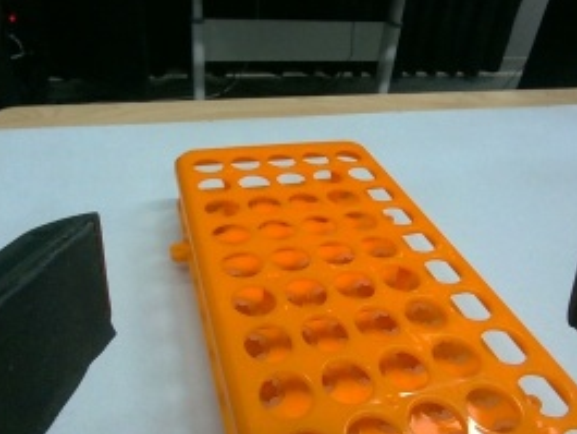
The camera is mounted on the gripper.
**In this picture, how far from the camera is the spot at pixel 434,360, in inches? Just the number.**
7.0

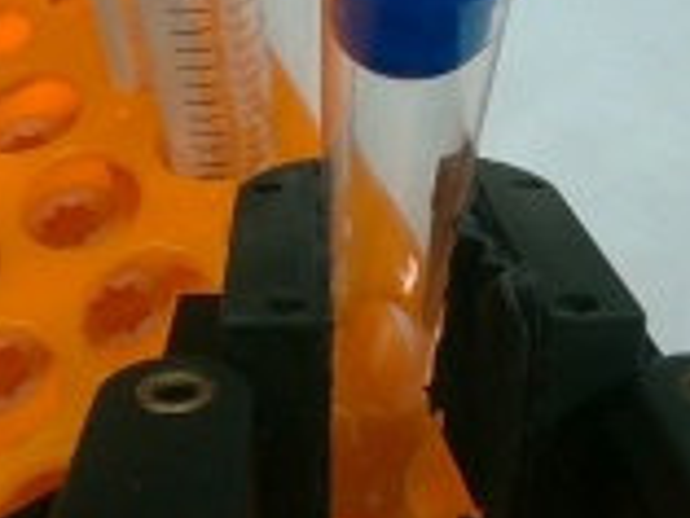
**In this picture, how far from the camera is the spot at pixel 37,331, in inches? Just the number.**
5.0

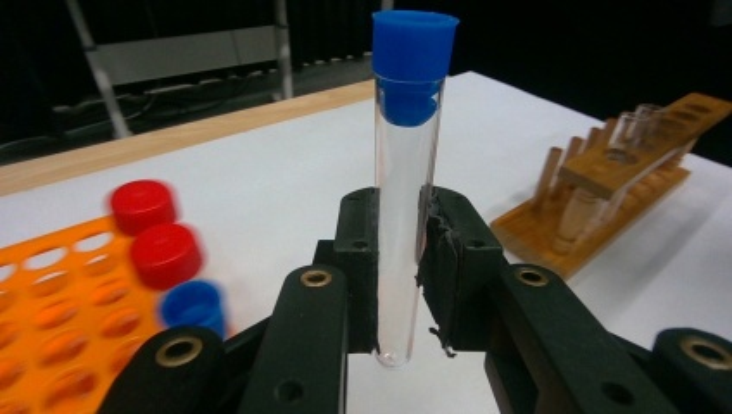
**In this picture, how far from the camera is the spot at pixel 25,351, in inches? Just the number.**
6.3

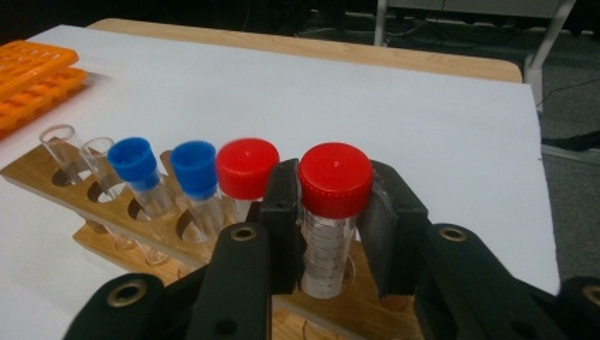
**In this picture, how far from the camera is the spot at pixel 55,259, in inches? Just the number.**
9.1

